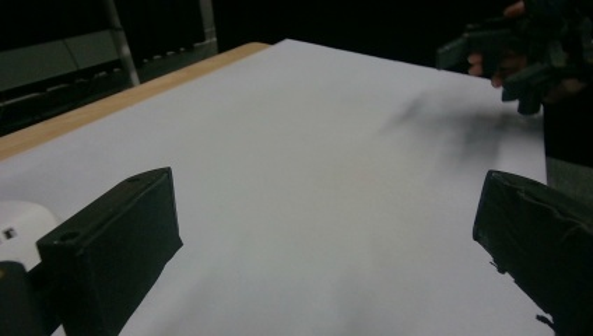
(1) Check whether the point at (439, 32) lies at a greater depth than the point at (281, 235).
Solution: yes
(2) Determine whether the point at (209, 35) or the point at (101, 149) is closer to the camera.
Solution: the point at (101, 149)
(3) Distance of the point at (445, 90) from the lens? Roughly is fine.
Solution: 49 cm
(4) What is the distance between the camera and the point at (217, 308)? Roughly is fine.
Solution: 20 cm
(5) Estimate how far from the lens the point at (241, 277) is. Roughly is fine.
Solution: 22 cm
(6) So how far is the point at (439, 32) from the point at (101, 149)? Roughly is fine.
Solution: 86 cm
